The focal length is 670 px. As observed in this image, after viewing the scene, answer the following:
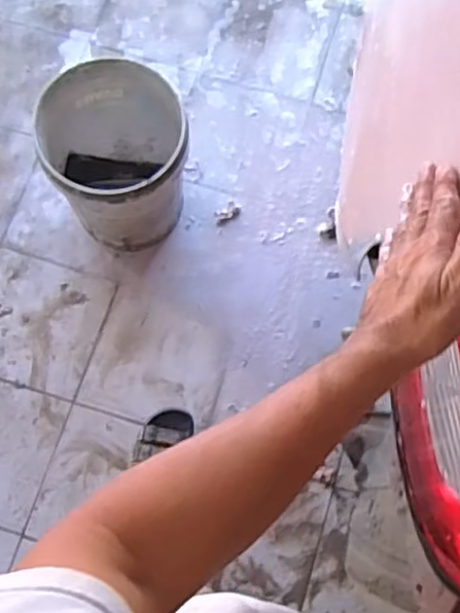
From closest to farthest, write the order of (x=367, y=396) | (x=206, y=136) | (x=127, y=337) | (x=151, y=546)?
1. (x=151, y=546)
2. (x=367, y=396)
3. (x=127, y=337)
4. (x=206, y=136)

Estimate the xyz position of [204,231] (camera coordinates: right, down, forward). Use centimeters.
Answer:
(-6.1, -17.6, 160.8)

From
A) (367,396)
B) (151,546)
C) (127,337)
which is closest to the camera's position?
(151,546)

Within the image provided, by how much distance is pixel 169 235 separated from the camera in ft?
5.241

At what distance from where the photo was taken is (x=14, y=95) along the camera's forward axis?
67.03 inches

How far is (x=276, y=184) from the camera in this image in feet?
5.410

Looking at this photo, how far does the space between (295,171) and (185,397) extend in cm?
61.5

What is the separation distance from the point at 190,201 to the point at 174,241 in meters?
0.108

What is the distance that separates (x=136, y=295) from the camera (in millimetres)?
1548

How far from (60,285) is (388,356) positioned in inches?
47.42

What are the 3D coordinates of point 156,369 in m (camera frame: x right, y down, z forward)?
(-0.163, 0.142, 1.490)

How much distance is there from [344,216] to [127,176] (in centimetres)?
75.1

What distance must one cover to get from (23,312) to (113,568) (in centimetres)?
125.2

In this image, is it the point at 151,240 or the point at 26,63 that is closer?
the point at 151,240

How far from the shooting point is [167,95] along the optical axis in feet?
4.551

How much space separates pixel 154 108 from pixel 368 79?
780 millimetres

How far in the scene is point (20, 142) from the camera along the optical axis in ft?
5.442

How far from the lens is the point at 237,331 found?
153.7cm

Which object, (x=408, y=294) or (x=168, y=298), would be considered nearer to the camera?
(x=408, y=294)

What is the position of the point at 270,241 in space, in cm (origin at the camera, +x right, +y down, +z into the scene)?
(9.5, -15.3, 160.7)

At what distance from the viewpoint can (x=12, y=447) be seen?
4.684 feet

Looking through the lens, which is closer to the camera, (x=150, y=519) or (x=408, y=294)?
(x=150, y=519)

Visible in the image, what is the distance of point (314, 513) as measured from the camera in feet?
4.630
